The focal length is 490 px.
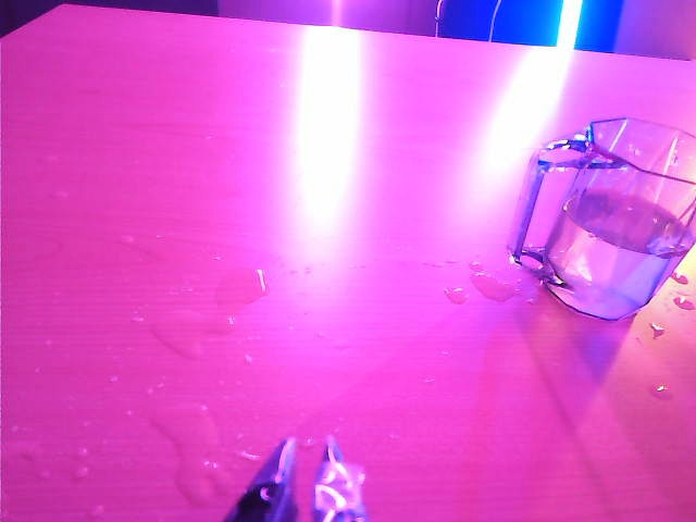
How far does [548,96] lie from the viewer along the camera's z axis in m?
0.65

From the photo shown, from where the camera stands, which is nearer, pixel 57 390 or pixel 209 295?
pixel 57 390

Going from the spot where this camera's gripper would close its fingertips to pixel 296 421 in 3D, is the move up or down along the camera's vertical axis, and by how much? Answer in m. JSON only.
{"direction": "down", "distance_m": 0.037}

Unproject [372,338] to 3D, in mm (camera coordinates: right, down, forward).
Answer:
(9, 43, 279)

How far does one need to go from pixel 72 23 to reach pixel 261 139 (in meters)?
0.45

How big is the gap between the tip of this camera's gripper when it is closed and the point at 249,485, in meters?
0.13

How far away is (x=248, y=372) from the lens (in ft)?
0.83

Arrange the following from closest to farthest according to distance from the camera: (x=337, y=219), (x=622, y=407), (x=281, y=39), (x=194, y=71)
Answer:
1. (x=622, y=407)
2. (x=337, y=219)
3. (x=194, y=71)
4. (x=281, y=39)

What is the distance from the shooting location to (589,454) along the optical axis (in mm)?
236

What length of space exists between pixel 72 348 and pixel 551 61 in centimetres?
78.7

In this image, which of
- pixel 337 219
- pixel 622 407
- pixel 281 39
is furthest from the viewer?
pixel 281 39

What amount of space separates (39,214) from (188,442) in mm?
216

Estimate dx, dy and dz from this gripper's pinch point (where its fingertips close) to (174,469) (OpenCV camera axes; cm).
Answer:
(-6.8, 5.0, 11.5)

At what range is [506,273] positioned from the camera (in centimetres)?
34.0

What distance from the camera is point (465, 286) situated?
32.3 cm

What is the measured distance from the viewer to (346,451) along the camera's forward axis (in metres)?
0.22

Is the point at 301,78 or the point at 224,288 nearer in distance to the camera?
the point at 224,288

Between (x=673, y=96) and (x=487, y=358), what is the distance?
2.120ft

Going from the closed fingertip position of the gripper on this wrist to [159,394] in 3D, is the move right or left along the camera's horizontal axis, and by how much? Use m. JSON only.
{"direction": "left", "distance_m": 0.086}

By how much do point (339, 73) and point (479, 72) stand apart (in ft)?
0.68

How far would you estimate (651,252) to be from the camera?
270mm

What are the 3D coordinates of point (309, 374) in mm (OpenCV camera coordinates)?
(-25, 58, 255)

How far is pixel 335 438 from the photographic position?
0.749 feet

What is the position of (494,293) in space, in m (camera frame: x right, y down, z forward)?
(0.089, 0.020, 0.321)

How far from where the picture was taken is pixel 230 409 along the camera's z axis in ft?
0.77

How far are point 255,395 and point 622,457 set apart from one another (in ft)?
0.59

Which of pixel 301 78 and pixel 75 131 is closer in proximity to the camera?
pixel 75 131
